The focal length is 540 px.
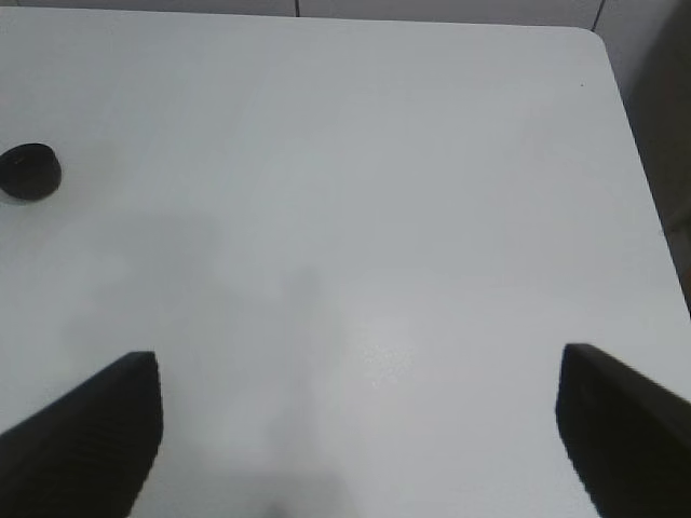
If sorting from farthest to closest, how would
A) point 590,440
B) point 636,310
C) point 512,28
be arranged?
point 512,28, point 636,310, point 590,440

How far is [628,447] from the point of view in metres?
0.093

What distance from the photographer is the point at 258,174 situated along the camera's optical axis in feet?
1.779

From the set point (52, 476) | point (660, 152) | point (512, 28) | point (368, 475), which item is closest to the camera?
point (52, 476)

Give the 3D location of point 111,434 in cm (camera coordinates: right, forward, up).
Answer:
(-4.2, 9.9, -3.5)

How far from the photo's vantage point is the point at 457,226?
1.687ft

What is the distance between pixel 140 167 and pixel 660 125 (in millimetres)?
796

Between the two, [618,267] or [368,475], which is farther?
[618,267]

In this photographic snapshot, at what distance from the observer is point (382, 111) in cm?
61.3

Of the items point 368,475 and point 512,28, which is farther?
point 512,28

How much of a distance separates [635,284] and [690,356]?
0.238 ft

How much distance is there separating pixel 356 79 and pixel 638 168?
12.84 inches

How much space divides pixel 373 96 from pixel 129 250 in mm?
322

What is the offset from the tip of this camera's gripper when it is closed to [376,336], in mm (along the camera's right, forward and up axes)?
(25, 318, -46)

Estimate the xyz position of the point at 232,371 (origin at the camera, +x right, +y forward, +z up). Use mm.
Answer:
(-86, 413, -100)

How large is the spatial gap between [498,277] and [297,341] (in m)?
0.187

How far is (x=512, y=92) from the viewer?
0.647 m

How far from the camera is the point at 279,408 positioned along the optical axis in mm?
398

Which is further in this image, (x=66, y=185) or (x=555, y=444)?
(x=66, y=185)

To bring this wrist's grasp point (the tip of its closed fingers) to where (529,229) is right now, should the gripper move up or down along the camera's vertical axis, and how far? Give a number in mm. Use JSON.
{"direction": "up", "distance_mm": 42}

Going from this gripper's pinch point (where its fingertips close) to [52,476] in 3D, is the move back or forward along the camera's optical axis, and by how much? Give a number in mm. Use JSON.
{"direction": "back", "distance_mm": 40}

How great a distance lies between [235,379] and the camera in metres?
0.410

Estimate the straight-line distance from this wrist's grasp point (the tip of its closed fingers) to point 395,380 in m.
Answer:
0.308

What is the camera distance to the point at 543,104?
0.637m

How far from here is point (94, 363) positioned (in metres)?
0.411

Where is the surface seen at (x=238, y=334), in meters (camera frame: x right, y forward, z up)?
(-0.086, 0.433, -0.075)

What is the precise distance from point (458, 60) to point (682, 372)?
43.3 cm
